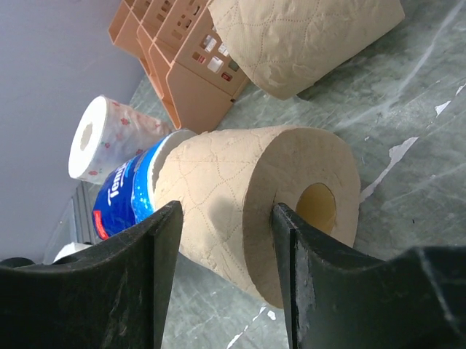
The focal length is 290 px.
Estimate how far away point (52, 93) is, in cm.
53.9
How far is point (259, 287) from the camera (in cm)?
14.3
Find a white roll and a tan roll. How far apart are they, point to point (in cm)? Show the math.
White roll: pixel (113, 134), depth ~ 32.0 cm
Tan roll: pixel (228, 176), depth ~ 15.5 cm
Difference across the image ~ 14.2 cm
Depth difference = 32.0 - 15.5 = 16.5 cm
Total distance = sqrt(difference across the image**2 + depth difference**2) = sqrt(14.2**2 + 16.5**2) = 21.8 cm
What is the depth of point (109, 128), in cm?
31.7
